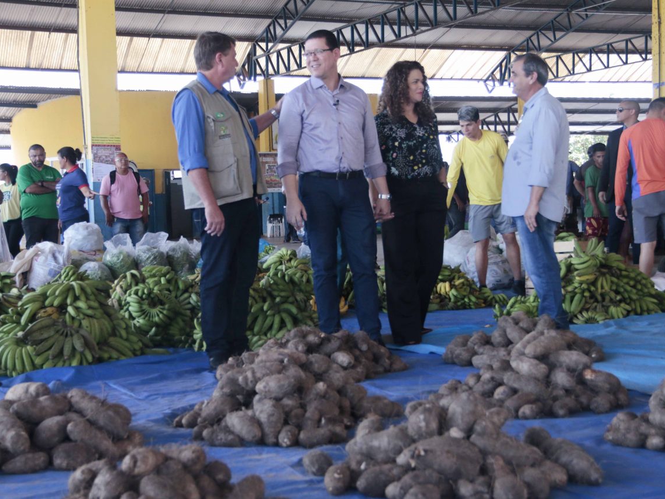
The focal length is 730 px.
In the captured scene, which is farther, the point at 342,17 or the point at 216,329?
the point at 342,17

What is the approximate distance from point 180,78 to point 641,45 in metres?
14.0

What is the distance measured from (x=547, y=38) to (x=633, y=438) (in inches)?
797

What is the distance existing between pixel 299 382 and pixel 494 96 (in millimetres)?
22771

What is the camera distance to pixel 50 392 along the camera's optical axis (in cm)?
280

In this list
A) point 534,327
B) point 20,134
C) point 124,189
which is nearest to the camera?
point 534,327

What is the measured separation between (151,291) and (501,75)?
19876mm

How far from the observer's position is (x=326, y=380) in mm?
3043

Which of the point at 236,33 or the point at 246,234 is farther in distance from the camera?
the point at 236,33

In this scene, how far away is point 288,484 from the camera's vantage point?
7.51 ft

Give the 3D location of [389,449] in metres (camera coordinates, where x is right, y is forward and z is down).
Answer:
(0.17, 2.19, 0.60)

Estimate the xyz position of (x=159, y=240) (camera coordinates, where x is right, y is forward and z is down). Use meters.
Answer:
(-1.80, 7.59, -0.10)

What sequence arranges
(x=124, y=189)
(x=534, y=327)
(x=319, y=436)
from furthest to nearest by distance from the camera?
1. (x=124, y=189)
2. (x=534, y=327)
3. (x=319, y=436)

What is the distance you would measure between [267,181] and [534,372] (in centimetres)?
1438

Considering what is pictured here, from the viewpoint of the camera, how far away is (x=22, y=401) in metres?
2.61

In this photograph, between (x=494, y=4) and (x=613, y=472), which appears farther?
(x=494, y=4)

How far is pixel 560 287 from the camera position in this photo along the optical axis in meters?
4.32

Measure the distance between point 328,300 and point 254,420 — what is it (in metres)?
1.62

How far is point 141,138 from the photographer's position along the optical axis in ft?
65.1

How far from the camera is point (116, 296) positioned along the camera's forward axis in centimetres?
544

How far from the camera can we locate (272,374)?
113 inches

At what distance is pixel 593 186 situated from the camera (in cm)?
995

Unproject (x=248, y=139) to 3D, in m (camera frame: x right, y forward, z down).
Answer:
(-0.47, 4.11, -0.62)
